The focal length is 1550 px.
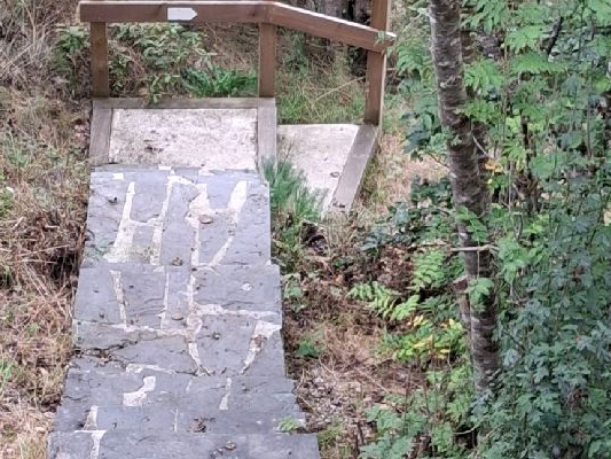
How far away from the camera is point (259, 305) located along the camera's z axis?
5.79 meters

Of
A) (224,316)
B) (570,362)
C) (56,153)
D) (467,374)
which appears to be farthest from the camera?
(56,153)

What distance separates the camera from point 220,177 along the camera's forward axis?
681cm

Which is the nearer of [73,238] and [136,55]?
[73,238]

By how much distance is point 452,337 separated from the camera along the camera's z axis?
5.04m

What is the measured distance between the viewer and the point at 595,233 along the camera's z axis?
137 inches

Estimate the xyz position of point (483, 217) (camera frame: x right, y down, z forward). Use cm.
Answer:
(43, -3, 386)

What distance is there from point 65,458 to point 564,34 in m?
2.01

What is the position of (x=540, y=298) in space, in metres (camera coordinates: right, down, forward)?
(0.53, 0.16, 3.59)

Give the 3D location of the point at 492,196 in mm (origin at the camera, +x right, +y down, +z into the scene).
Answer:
(482, -85, 4122)

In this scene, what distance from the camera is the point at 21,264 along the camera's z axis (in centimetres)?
590

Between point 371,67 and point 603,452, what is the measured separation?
3.95 metres

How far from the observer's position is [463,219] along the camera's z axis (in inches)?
150

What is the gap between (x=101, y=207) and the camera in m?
6.45

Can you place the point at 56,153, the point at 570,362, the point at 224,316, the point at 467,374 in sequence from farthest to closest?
the point at 56,153
the point at 224,316
the point at 467,374
the point at 570,362

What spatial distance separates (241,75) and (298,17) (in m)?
0.95

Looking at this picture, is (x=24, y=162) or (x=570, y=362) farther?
(x=24, y=162)

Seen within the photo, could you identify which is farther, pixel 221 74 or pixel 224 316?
pixel 221 74

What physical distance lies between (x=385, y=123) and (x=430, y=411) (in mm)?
3185

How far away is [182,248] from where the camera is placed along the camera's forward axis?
620 cm

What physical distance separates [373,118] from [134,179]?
1.31 meters

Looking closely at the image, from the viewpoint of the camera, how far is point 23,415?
197 inches

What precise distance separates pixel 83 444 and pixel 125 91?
3.32 meters
